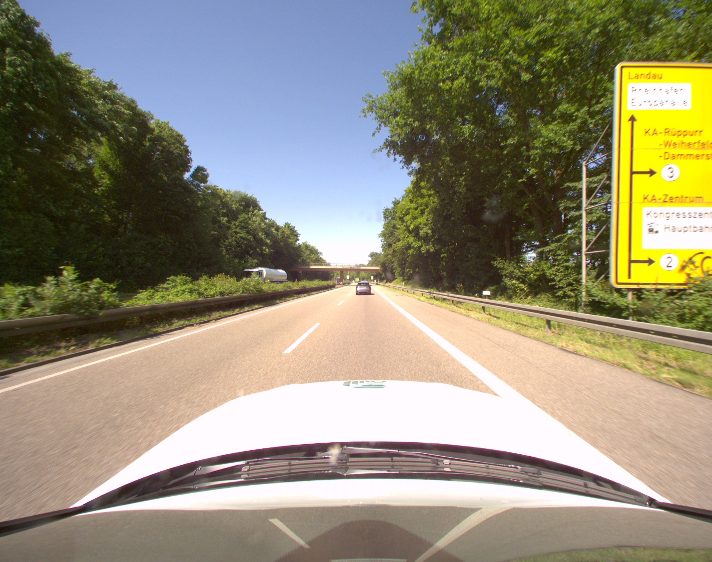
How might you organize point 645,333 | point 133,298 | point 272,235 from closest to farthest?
point 645,333 < point 133,298 < point 272,235

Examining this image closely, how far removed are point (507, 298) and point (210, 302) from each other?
14920mm

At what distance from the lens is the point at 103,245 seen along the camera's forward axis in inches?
992

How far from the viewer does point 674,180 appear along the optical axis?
6.31 meters

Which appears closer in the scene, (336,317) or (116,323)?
(116,323)

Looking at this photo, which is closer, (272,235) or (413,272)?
(413,272)

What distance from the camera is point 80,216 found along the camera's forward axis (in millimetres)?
24334

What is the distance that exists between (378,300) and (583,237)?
1369cm

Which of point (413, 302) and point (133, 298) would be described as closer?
point (133, 298)

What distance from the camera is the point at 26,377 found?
4.45 meters

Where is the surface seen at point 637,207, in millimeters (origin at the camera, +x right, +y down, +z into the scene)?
(6552, -1678, 6319)

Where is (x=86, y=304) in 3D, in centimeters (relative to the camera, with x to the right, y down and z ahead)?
(-685, 61, 663)

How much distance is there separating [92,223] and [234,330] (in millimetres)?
28532

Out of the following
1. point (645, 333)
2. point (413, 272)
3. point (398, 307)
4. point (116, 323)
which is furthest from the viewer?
point (413, 272)

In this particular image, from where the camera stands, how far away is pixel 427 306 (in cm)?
1556

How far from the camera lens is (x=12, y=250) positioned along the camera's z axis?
58.2 ft

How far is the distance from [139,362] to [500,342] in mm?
7841

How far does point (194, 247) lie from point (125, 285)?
382 inches

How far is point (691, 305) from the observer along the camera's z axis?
5.83 m

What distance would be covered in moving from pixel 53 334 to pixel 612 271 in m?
13.2

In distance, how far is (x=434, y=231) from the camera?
23079 mm

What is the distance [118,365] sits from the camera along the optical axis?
502 cm

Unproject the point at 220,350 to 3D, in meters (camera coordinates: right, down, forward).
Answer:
(-3.20, 1.59, 6.07)
